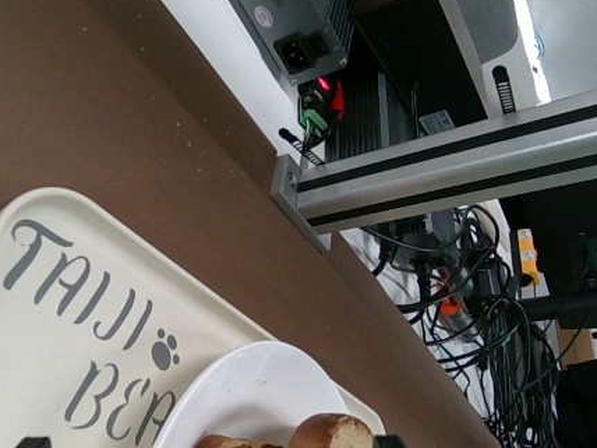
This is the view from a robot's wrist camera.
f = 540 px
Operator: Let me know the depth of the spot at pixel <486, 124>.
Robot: The camera is 36.3 cm from the spot at pixel <486, 124>.
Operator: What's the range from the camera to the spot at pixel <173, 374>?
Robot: 26.4 cm or so.
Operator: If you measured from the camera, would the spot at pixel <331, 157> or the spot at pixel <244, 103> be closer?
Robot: That's the spot at pixel <244, 103>.
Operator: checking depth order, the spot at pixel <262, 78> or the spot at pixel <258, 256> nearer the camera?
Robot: The spot at pixel <258, 256>, by the look of it.
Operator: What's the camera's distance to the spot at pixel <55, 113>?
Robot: Approximately 23.4 cm.
